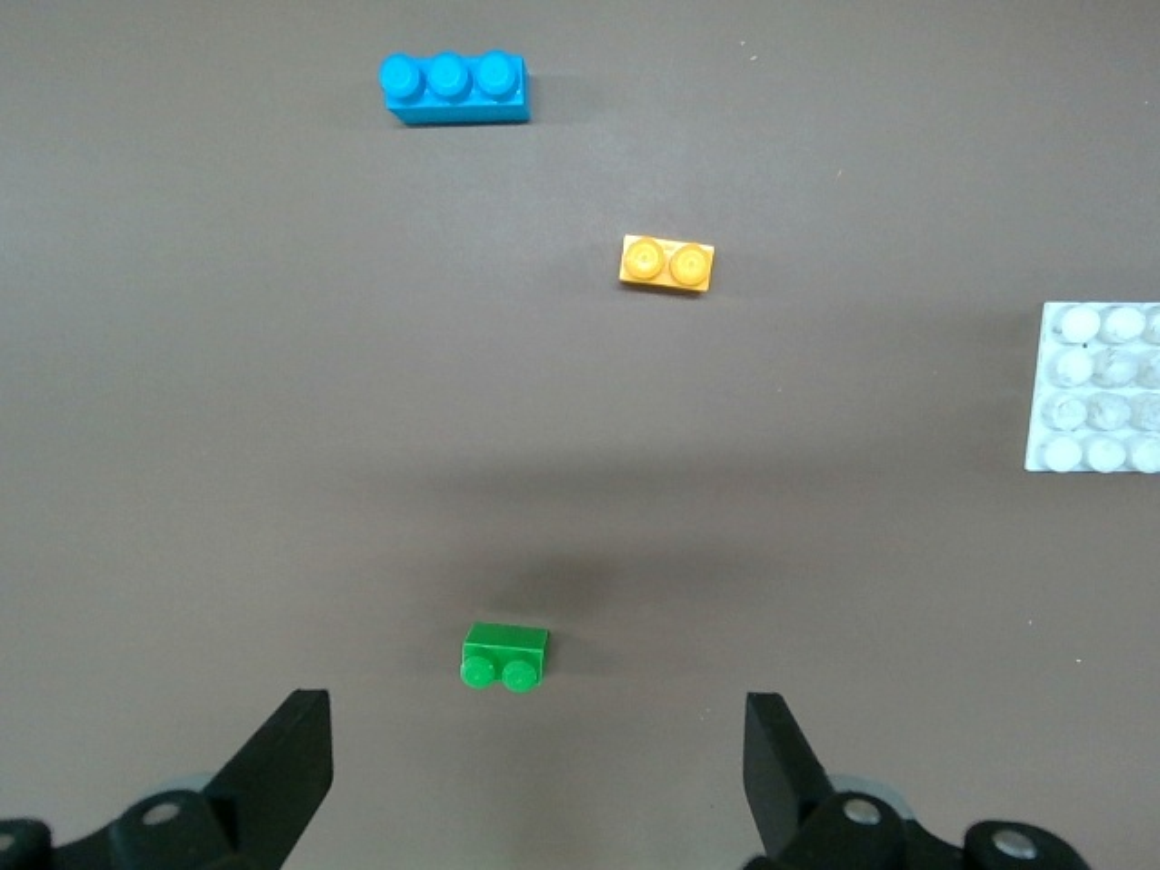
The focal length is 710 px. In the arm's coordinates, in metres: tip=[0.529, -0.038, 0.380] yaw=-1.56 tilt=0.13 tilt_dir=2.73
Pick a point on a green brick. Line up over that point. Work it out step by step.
Green brick: pixel (510, 653)
Going straight down, the gripper lands at: (600, 418)
Gap right in the picture ~ -0.071 m
Gap up in the picture ~ -0.177 m
Picture right, in the arm's axes = (cos(yaw), sin(yaw)) = (cos(-1.56), sin(-1.56)) = (0.011, -1.000)
Picture up, in the arm's axes = (-sin(yaw), cos(yaw)) = (1.000, 0.011)
Move = gap right * picture right + gap up * picture up = -0.071 * (0.011, -1.000) + (-0.177) * (1.000, 0.011) = (-0.178, 0.069) m
Goal = tip + move = (0.529, -0.038) + (-0.178, 0.069) = (0.351, 0.031) m
Length of the move = sqrt((-0.178)**2 + 0.069**2) = 0.191 m
Lined up already (within 0.02 m)? 0.191 >= 0.02, so no
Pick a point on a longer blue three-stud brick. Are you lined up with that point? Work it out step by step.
Longer blue three-stud brick: pixel (444, 89)
Going straight down, the gripper lands at: (600, 418)
Gap right in the picture ~ -0.098 m
Gap up in the picture ~ 0.228 m
Picture right, in the arm's axes = (cos(yaw), sin(yaw)) = (cos(-1.56), sin(-1.56)) = (0.011, -1.000)
Picture up, in the arm's axes = (-sin(yaw), cos(yaw)) = (1.000, 0.011)
Move = gap right * picture right + gap up * picture up = -0.098 * (0.011, -1.000) + 0.228 * (1.000, 0.011) = (0.227, 0.101) m
Goal = tip + move = (0.529, -0.038) + (0.227, 0.101) = (0.756, 0.063) m
Length of the move = sqrt(0.227**2 + 0.101**2) = 0.248 m
Lined up (within 0.02 m)? 0.248 >= 0.02, so no
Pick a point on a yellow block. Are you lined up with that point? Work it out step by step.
Yellow block: pixel (649, 261)
Going straight down, the gripper lands at: (600, 418)
Gap right in the picture ~ 0.036 m
Gap up in the picture ~ 0.116 m
Picture right, in the arm's axes = (cos(yaw), sin(yaw)) = (cos(-1.56), sin(-1.56)) = (0.011, -1.000)
Picture up, in the arm's axes = (-sin(yaw), cos(yaw)) = (1.000, 0.011)
Move = gap right * picture right + gap up * picture up = 0.036 * (0.011, -1.000) + 0.116 * (1.000, 0.011) = (0.116, -0.035) m
Goal = tip + move = (0.529, -0.038) + (0.116, -0.035) = (0.645, -0.073) m
Length of the move = sqrt(0.116**2 + (-0.035)**2) = 0.121 m
Lined up (within 0.02 m)? 0.121 >= 0.02, so no
